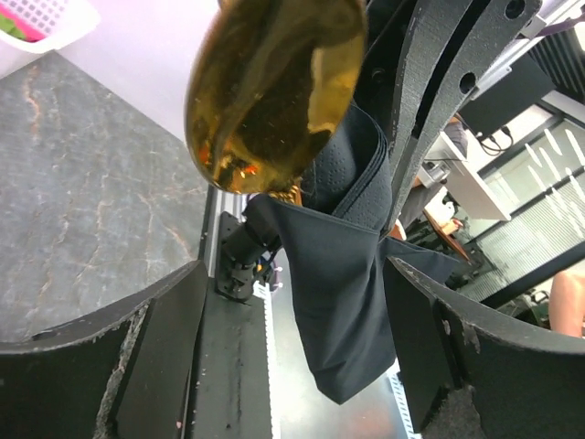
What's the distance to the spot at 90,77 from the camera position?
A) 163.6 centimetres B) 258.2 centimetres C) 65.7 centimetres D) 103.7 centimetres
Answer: C) 65.7 centimetres
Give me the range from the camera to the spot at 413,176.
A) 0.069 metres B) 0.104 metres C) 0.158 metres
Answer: C) 0.158 metres
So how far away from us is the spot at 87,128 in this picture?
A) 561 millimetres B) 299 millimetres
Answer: A) 561 millimetres
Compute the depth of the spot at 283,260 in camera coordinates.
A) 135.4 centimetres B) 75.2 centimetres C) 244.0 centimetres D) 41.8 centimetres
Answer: B) 75.2 centimetres
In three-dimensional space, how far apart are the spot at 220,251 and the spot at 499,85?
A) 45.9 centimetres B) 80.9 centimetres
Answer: B) 80.9 centimetres
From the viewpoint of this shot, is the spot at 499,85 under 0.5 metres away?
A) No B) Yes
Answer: A) No
